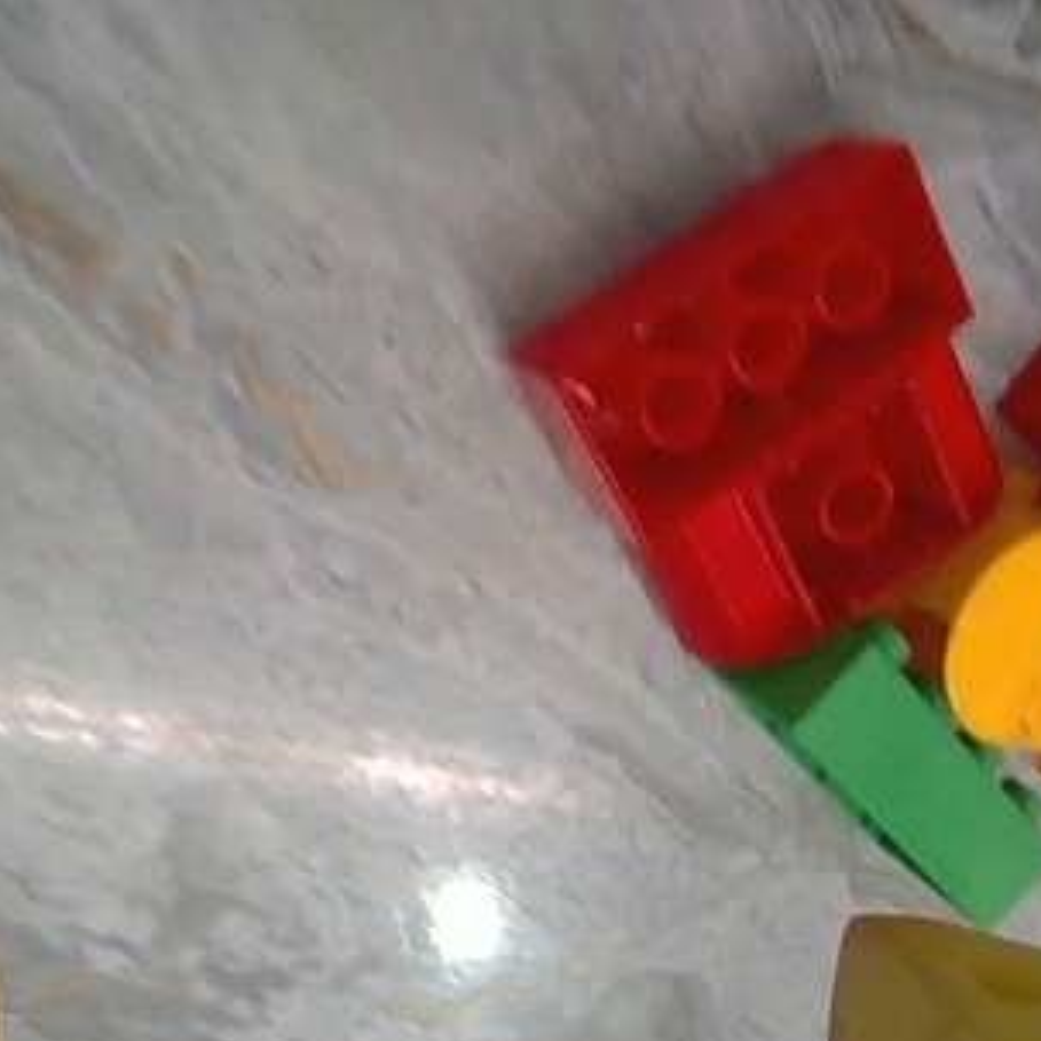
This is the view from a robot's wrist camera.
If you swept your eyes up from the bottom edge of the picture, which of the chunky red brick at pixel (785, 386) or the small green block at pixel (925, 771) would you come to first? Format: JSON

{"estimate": "the small green block"}

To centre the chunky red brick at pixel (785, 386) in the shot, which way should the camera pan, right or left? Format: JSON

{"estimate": "right"}

